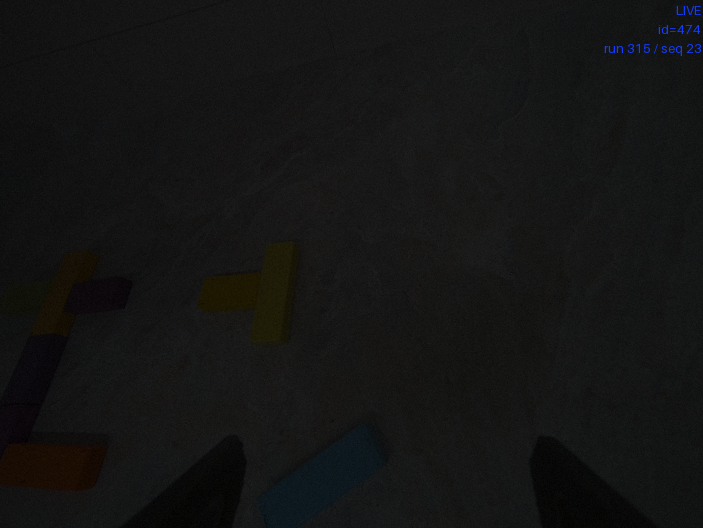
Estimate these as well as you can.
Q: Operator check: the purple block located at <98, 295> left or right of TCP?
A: Going by the photo, left.
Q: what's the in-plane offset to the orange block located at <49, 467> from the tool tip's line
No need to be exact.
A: That's 279 millimeters to the left and 147 millimeters down.
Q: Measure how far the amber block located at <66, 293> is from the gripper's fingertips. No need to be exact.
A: The fingertips are 412 millimeters from the amber block located at <66, 293>.
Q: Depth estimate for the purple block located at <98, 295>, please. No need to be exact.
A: The purple block located at <98, 295> sits about 307 millimeters away.
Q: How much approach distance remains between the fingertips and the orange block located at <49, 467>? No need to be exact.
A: About 87 millimeters along the axis.
